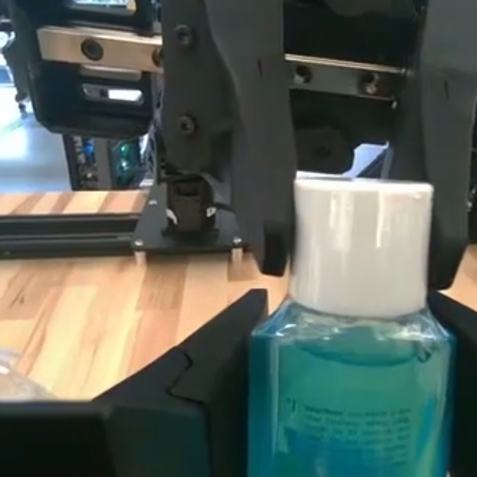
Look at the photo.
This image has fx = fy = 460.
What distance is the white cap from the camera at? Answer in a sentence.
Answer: From where the picture was taken, the white cap is about 2.9 inches away.
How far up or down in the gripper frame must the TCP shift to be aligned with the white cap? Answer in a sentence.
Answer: In the tool frame, the white cap's up/down displacement from the approach line is 1.0 inches up.
